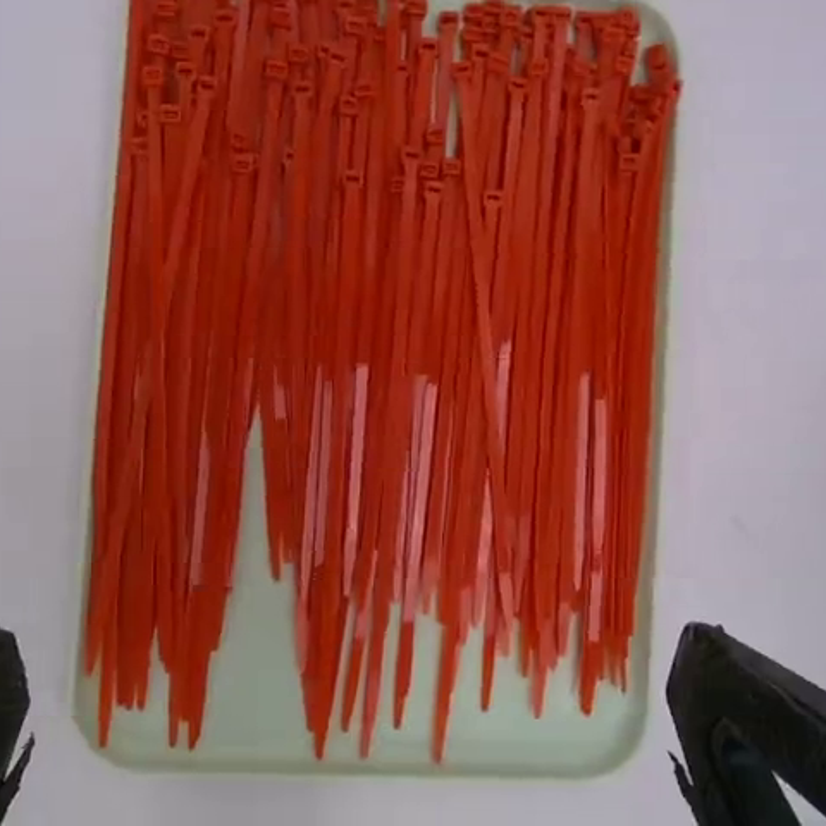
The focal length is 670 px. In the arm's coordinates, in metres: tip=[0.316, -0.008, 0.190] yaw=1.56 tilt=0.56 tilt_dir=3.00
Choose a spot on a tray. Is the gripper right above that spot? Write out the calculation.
Tray: pixel (253, 732)
Where the gripper would land: (311, 542)
Error right in the picture ≈ -0.026 m
Error up in the picture ≈ -0.085 m
Picture right, in the arm's axes = (cos(yaw), sin(yaw)) = (cos(1.56), sin(1.56)) = (0.011, 1.000)
Picture up, in the arm's axes = (-sin(yaw), cos(yaw)) = (-1.000, 0.011)
Move = error right * picture right + error up * picture up = -0.026 * (0.011, 1.000) + (-0.085) * (-1.000, 0.011) = (0.085, -0.027) m
Target = tip + move = (0.316, -0.008) + (0.085, -0.027) = (0.401, -0.035) m
Distance to move = sqrt(0.085^2 + (-0.027)^2) = 0.089 m
Lined up (within 0.02 m)? 0.089 >= 0.02, so no
